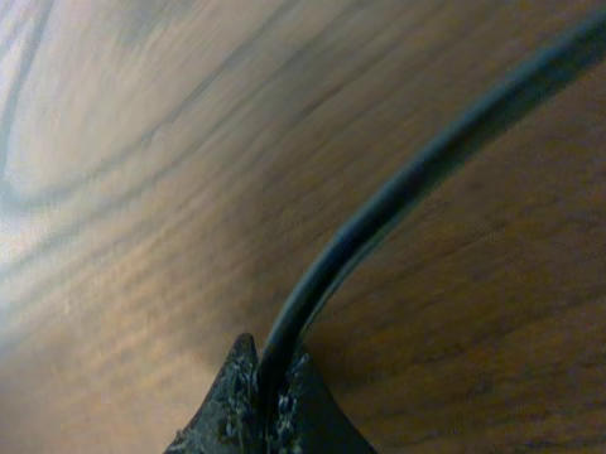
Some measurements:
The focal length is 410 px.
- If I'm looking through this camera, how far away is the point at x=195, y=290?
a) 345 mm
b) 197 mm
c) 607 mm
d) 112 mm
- d
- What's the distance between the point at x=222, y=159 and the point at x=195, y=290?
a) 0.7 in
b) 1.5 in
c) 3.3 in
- b
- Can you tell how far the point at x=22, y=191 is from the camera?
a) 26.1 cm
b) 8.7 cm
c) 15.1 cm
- c
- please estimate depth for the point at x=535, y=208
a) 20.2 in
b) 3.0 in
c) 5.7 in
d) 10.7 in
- b
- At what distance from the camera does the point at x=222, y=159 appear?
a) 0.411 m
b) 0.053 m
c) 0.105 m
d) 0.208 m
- c
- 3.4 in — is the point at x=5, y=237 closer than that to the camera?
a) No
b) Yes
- a
